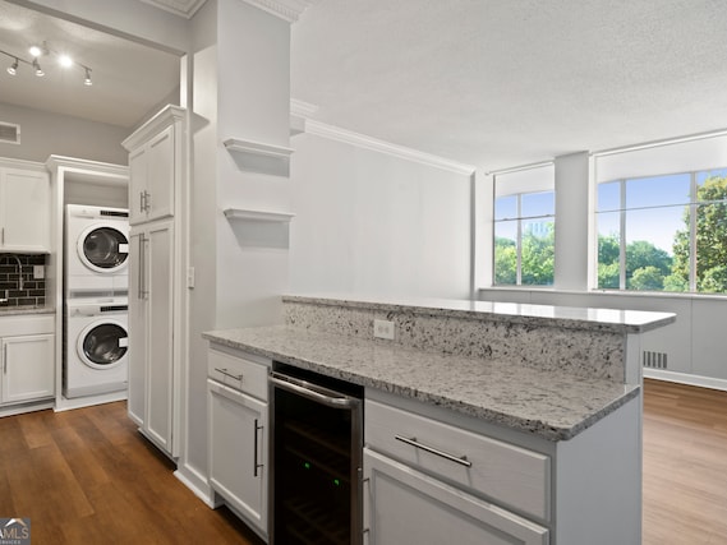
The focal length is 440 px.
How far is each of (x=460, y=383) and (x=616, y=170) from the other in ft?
18.2

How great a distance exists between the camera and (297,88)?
390 centimetres

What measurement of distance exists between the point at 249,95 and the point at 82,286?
2429 millimetres

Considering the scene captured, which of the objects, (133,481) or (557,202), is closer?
(133,481)

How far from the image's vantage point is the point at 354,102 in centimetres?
420

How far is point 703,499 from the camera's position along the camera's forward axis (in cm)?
243

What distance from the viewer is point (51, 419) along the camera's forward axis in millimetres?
3550

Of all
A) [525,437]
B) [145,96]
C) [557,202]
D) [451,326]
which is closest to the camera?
[525,437]

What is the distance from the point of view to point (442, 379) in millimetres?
1384

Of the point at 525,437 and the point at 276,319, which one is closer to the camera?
the point at 525,437

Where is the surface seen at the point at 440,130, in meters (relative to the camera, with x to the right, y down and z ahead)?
(0.88, -1.63, 5.08)

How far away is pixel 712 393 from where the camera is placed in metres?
4.52

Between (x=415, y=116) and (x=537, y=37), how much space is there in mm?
1721

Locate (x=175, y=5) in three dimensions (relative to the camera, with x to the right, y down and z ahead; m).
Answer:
(-1.11, -1.57, 2.58)

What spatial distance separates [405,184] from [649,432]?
12.5ft

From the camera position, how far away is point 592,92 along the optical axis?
3.90 meters

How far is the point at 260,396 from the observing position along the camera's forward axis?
1865 millimetres

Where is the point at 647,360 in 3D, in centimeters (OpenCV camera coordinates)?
(333, 104, 522)

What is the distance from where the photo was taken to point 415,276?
6.07 metres

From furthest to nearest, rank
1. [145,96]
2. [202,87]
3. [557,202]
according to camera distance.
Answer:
[557,202]
[145,96]
[202,87]

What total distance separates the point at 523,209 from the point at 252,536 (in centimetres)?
611

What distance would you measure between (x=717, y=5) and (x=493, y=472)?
315 cm
